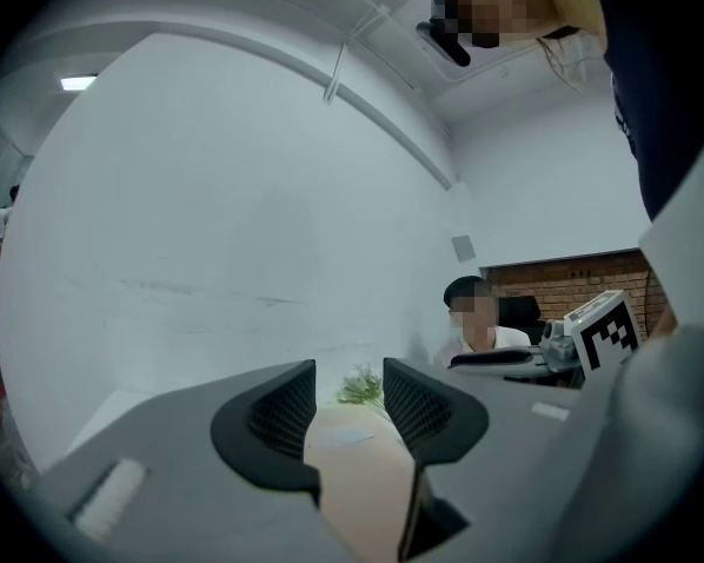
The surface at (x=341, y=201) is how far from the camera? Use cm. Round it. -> The depth at the surface at (x=341, y=201) is 66 cm.
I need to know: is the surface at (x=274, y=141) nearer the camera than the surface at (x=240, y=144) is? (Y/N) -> N.
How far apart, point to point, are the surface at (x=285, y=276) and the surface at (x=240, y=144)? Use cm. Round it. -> The surface at (x=240, y=144) lies at a distance from the surface at (x=285, y=276) of about 46 cm.
